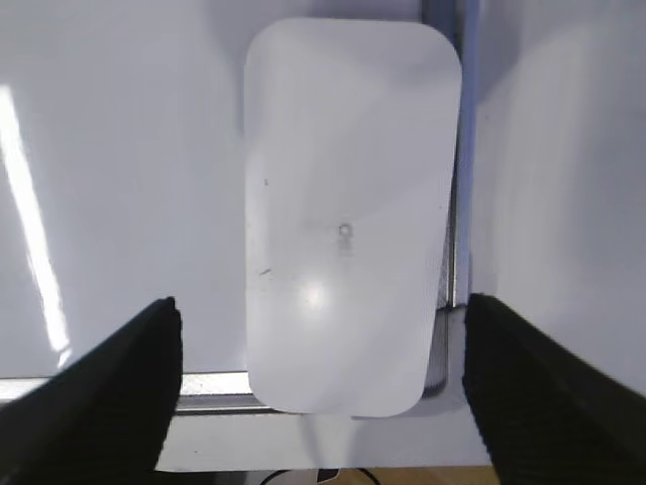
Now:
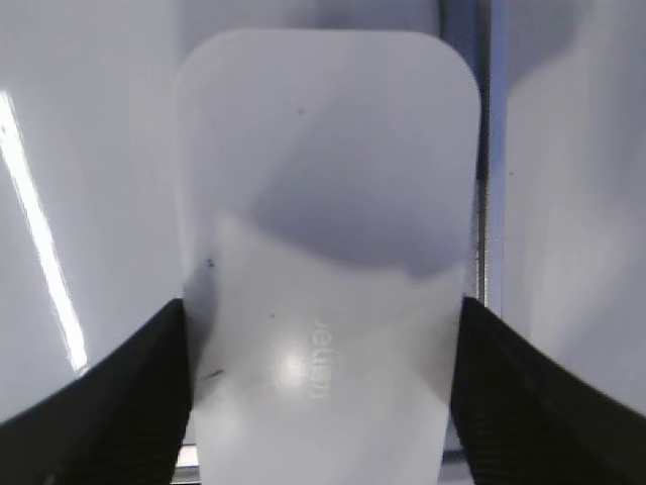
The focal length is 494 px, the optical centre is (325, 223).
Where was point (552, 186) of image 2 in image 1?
[521, 138]
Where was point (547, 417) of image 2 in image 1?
on the gripper
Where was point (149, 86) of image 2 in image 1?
[158, 21]
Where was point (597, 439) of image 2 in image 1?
on the gripper
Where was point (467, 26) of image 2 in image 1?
out of view
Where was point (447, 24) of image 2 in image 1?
out of view
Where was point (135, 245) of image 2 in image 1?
[136, 173]
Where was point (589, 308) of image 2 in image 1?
[553, 258]
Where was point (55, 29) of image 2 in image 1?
out of view
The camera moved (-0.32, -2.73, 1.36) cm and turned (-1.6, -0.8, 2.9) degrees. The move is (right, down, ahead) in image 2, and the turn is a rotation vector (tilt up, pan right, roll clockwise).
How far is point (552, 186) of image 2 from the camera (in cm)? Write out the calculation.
Same point in image 1: (521, 138)
Lens distortion: small
With the camera's turn undone = (521, 138) rotated by (1.6, 0.8, -2.9) degrees = (525, 113)
Disparity in y = 113 - 186 = -73 px
Pixels from centre = 113 - 223 = -110 px
Depth = (focal length * move down - pixels from centre * move ahead) / disparity = (494 * (-2.73) - (-110) * 1.36) / (-73) = (-1348.62 - (-149.6)) / (-73) = -1199.02 / (-73) = 16.4 cm
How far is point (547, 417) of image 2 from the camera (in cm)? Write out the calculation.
Same point in image 1: it moves with the camera, so can't triangulate
Depth: about 7.1 cm
